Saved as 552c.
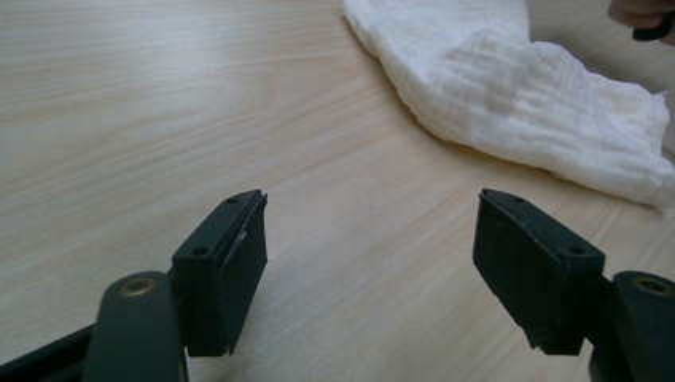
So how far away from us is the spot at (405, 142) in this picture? Its depth is about 192 millimeters.
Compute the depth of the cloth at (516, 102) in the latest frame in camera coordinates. The camera is 191 millimeters from the cloth at (516, 102) in the latest frame.
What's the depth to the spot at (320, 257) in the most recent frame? It's roughly 140 millimeters from the lens.
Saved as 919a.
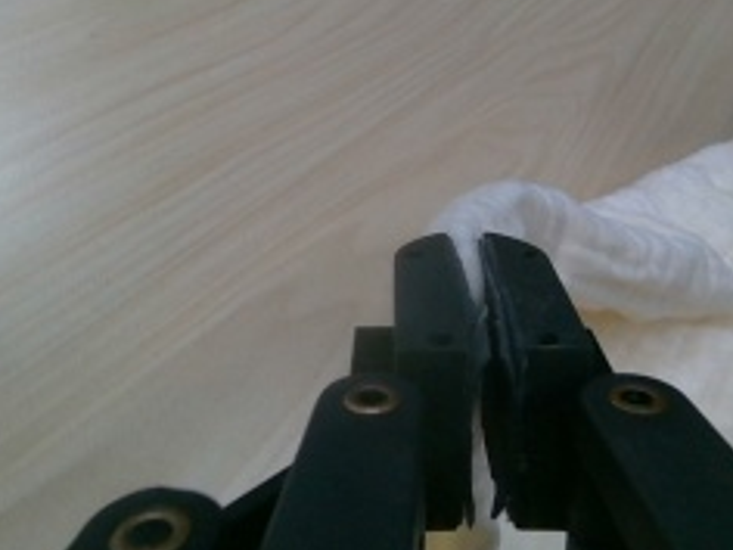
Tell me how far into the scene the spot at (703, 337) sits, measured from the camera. Close to 223 millimeters.
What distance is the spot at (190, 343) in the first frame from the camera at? About 68 millimeters.
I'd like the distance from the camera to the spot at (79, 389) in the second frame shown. That's 194 millimeters.
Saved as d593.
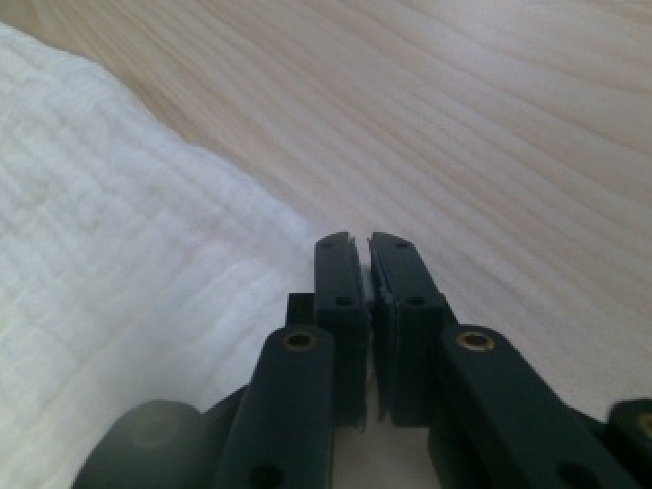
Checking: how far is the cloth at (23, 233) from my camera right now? It's 144 millimeters away.
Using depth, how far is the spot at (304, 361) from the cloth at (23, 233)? Straight line: 128 millimeters.
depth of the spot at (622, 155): 120 millimeters, roughly.
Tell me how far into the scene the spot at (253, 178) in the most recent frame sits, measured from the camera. About 142 millimeters from the camera.
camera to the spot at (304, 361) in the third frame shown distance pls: 63 millimeters from the camera.
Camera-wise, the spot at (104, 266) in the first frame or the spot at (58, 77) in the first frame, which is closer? The spot at (104, 266) in the first frame is closer.
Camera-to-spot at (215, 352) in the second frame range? Its depth is about 207 millimeters.
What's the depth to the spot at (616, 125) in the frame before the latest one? Approximately 320 millimeters.
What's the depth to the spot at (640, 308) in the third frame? The spot at (640, 308) in the third frame sits about 100 millimeters away.
